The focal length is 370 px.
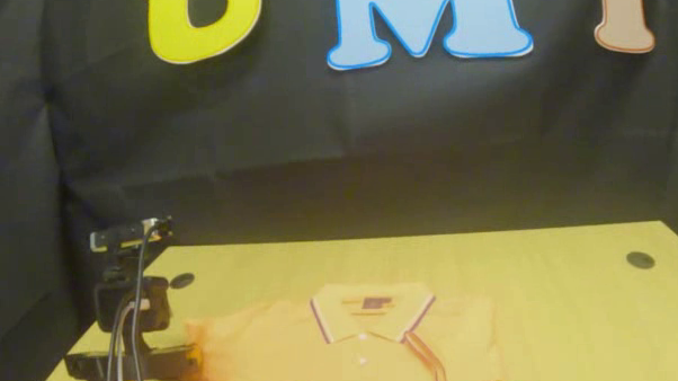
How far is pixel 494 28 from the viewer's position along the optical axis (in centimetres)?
52.0

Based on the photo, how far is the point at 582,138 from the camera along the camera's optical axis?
543mm

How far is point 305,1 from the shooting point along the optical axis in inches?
22.75

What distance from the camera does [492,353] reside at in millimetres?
333

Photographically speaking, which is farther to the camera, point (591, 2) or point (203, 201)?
point (203, 201)

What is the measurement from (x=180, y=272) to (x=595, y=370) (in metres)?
0.705

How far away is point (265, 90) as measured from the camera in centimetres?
64.1

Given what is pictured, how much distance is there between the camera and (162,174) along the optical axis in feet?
2.424

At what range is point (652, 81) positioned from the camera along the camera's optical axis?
1.512 ft

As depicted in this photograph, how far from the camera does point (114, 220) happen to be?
820mm

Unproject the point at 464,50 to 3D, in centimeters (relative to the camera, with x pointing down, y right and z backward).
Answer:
(-27.8, 20.0, -54.8)

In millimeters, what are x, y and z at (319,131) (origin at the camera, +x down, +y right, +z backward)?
(-121, -37, -643)

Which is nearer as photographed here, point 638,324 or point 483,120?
point 638,324

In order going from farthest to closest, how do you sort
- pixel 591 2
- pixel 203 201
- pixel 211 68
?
1. pixel 203 201
2. pixel 211 68
3. pixel 591 2

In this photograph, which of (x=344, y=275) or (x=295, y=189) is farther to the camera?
(x=295, y=189)

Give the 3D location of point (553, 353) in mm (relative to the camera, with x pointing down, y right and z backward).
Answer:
(205, 239, -315)

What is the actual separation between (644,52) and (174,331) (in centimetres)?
97.5

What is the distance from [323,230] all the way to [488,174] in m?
0.331

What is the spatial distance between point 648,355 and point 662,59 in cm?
60.6

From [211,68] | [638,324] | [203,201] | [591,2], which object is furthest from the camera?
[203,201]

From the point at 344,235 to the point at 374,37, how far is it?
418mm

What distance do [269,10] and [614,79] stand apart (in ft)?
2.117

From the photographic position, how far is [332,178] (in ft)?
2.170
